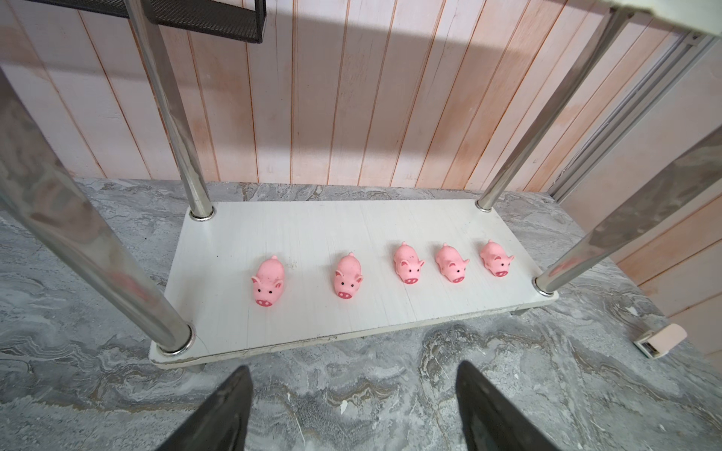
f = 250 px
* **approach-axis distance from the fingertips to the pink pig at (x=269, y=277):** 6.0 in
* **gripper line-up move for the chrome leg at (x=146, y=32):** left by 6.4 in / up by 5.1 in
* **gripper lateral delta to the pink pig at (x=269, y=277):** left by 3.5 in
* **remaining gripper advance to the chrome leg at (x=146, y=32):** 7.1 in
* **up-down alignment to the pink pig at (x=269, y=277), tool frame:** down by 2.8 in
